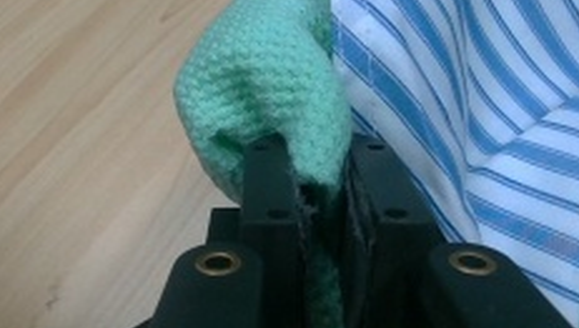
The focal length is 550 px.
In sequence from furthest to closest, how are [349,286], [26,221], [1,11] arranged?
[1,11] → [26,221] → [349,286]

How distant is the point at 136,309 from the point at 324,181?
0.553ft

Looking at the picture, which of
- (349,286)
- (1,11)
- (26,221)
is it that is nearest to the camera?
(349,286)

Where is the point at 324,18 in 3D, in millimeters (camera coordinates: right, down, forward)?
(6, -24, 93)

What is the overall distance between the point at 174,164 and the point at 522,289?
21.1 centimetres

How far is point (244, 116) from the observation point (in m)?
0.091

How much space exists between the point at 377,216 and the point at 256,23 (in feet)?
0.120

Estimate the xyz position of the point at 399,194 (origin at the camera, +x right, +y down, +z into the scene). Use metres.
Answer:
(0.016, 0.004, 0.079)

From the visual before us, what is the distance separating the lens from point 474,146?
11.4cm

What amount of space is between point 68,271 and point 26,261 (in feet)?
0.073

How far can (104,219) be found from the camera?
248 mm

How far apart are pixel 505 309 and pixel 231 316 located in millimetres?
31

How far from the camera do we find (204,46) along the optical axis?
92 millimetres

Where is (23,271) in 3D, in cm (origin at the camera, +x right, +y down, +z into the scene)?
(-12.0, 4.9, 24.0)

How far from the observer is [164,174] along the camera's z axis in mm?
256

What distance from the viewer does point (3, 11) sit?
318 millimetres

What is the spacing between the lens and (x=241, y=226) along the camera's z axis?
7.3 centimetres

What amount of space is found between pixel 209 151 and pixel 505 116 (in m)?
0.064

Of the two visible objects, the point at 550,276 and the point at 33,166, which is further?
the point at 33,166

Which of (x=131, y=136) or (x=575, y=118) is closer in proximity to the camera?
(x=575, y=118)

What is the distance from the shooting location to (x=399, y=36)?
94 millimetres

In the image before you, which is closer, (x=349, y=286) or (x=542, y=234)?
(x=349, y=286)

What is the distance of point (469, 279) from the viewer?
0.066 m
